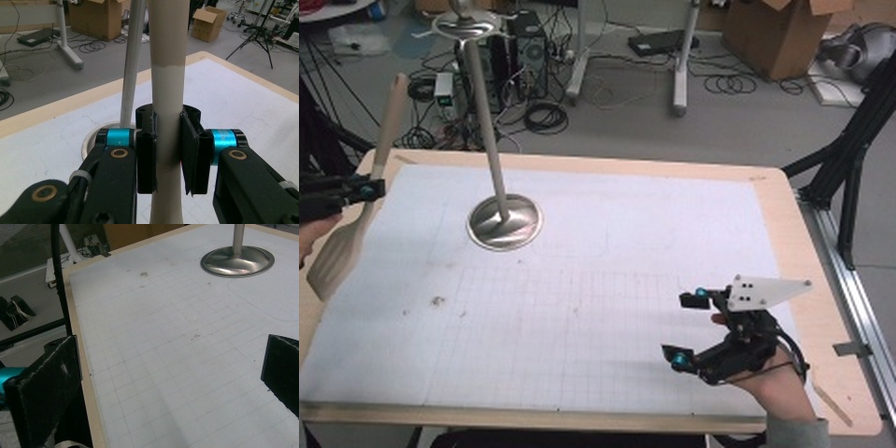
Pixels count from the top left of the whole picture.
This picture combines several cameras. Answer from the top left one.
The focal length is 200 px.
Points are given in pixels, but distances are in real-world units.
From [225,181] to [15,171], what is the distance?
35.6 centimetres

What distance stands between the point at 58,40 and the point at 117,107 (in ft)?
6.69

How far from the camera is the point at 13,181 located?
0.31 meters

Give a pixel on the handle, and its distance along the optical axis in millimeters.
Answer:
(168,70), 85 millimeters

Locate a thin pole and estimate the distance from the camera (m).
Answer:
[133, 61], 0.262 m

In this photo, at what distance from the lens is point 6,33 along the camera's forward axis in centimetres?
209.0

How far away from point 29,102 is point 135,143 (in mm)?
1529

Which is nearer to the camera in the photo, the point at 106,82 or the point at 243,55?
the point at 106,82

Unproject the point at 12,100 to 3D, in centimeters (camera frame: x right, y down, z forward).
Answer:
(-93.2, -7.9, 136.0)

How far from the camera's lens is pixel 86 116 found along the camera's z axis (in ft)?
1.45

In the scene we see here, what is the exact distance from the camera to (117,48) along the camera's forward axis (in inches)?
87.65

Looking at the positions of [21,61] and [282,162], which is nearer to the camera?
[282,162]

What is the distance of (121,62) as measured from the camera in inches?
78.77

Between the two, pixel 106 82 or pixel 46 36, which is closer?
pixel 106 82

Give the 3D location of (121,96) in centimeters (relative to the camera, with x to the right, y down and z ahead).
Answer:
(-7.2, -3.9, 51.5)

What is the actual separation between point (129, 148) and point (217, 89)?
1.922 feet

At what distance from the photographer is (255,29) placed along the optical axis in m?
3.58

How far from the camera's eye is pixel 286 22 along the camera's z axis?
144.90 inches

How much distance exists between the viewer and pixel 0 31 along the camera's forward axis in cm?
205.1
